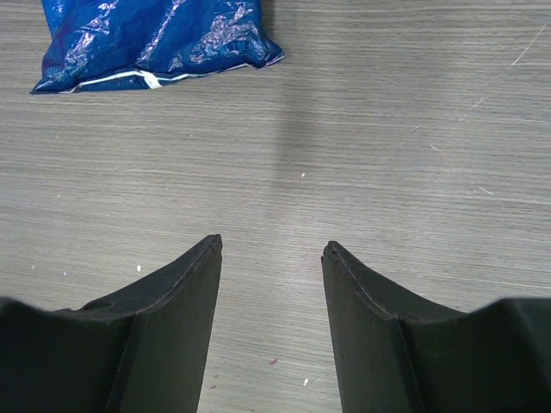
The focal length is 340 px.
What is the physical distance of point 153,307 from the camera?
0.07 meters

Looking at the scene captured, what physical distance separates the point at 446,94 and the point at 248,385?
11.86 inches

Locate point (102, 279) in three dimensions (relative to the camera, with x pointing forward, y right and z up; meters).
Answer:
(0.315, -0.164, -0.069)

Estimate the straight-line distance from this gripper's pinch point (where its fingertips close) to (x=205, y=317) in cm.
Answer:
4.4

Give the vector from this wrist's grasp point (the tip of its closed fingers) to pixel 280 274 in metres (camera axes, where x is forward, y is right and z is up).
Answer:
(0.134, 0.006, -0.039)

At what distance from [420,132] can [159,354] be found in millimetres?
223

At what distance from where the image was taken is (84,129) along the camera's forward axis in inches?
10.89

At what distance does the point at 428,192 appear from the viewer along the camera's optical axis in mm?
246

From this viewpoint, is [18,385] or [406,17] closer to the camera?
[18,385]

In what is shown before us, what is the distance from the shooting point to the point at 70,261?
1.036 ft

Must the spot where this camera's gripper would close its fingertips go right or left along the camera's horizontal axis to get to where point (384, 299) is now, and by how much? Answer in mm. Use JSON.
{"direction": "right", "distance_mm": 29}

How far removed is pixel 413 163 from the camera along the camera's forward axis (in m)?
0.24

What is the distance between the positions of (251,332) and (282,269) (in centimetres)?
7.1

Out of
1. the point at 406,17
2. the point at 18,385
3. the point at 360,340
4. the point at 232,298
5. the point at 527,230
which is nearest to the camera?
the point at 18,385

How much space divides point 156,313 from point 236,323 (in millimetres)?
249

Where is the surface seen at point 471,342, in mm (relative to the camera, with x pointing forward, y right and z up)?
(42, 25, -17)

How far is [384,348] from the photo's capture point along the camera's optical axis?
0.214 ft

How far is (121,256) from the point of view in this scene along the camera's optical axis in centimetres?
30.5

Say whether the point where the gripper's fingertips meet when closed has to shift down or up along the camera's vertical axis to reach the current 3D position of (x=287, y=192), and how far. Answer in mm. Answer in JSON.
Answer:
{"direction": "up", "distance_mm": 29}

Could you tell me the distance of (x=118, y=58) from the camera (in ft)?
0.76

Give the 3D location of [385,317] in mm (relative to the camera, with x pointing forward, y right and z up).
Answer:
(65, 21, -22)

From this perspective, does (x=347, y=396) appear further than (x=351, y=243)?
No

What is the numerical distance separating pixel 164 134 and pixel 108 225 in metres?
0.10

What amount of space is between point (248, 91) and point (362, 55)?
0.273 feet

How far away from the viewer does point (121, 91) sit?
26.2 cm

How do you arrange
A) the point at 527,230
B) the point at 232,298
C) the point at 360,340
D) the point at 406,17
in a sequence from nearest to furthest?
1. the point at 360,340
2. the point at 406,17
3. the point at 527,230
4. the point at 232,298

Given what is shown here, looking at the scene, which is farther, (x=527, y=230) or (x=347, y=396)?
(x=527, y=230)
